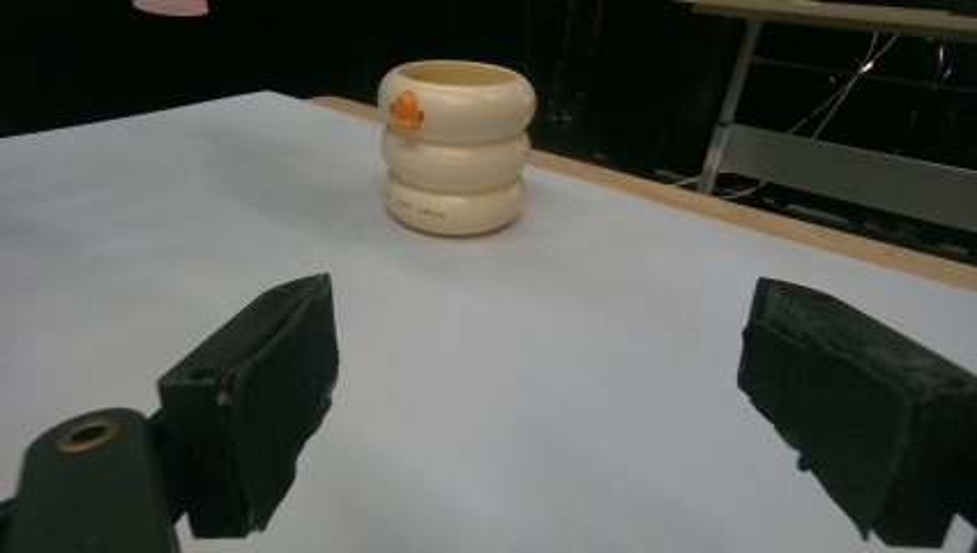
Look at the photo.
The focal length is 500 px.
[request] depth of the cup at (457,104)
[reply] 29.2 centimeters
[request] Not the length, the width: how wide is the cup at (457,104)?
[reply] 9.7 centimeters
